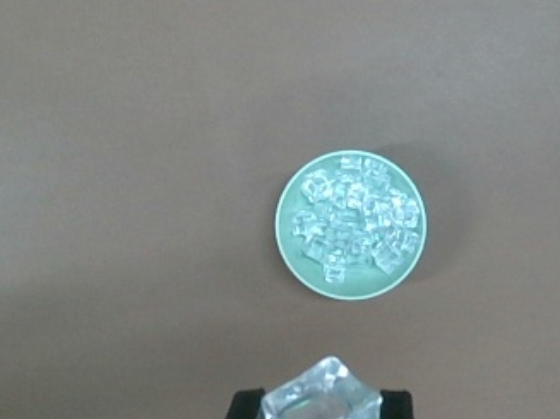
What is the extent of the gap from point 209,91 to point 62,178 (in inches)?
6.71

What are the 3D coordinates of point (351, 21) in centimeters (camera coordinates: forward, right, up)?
(62.1, 6.9, 17.9)

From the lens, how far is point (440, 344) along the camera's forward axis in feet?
2.098

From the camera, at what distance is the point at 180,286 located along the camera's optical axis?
67.4cm

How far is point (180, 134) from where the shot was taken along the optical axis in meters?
0.658

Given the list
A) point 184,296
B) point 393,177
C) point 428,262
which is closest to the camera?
point 393,177

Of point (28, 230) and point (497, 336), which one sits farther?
point (28, 230)

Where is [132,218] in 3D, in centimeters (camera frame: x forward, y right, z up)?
(67.5, -14.2, -0.8)

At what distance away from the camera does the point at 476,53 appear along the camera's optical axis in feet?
1.985

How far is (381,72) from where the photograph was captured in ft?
2.038

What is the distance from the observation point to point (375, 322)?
64.7 cm

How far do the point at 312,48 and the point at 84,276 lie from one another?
0.318 metres

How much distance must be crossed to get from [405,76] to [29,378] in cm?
48.2

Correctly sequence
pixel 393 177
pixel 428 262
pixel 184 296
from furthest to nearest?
pixel 184 296
pixel 428 262
pixel 393 177

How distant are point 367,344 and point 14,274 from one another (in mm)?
359

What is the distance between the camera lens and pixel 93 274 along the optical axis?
0.687 metres

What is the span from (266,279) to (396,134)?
190 mm

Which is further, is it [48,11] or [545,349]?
[48,11]

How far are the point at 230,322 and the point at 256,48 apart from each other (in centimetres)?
26.9

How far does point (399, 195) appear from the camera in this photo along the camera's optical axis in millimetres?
597

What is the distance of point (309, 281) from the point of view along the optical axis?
611 millimetres

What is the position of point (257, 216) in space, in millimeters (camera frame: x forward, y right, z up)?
(655, -20, -6)
